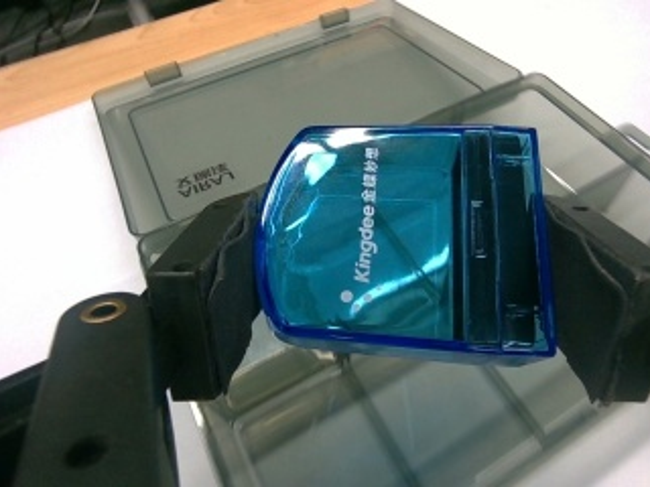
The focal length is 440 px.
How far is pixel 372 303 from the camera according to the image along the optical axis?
8.9cm

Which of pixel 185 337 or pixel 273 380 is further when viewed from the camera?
pixel 273 380

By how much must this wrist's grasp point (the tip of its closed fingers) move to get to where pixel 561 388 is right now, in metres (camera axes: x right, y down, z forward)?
(0.077, 0.061, 0.056)

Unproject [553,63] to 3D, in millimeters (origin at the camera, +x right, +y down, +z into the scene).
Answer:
(148, -117, 273)

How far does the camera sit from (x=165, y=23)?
0.357m

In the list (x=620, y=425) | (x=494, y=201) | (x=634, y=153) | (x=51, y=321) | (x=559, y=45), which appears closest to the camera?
(x=494, y=201)

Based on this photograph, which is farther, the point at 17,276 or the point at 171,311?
the point at 17,276

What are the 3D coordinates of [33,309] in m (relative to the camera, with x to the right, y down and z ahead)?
(-0.126, 0.029, 0.203)

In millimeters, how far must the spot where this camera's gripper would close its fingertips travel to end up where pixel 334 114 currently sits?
165

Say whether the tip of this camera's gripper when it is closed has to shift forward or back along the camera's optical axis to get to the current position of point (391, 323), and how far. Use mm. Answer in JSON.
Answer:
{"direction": "back", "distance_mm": 20}

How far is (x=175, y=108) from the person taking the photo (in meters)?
0.267

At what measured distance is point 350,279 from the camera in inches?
3.62

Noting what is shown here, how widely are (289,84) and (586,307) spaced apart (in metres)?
0.236

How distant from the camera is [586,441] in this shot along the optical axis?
0.153m

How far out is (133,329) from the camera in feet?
0.232

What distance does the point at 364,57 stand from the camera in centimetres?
28.5

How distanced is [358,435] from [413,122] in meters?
0.169

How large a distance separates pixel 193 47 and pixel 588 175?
11.24 inches

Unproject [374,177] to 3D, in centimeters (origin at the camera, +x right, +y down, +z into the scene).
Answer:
(1.1, -1.5, 9.9)

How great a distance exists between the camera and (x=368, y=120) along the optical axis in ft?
0.823

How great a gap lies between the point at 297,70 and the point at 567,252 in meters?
0.236

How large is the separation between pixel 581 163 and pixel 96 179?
0.245 metres

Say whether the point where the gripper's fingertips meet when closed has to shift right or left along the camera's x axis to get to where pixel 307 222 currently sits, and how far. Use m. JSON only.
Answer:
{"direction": "left", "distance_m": 0.018}

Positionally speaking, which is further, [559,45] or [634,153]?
[559,45]

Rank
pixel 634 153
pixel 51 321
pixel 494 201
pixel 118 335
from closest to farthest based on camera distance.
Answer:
pixel 118 335 < pixel 494 201 < pixel 634 153 < pixel 51 321

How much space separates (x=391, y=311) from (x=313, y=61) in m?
0.238

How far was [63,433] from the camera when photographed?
5.4 centimetres
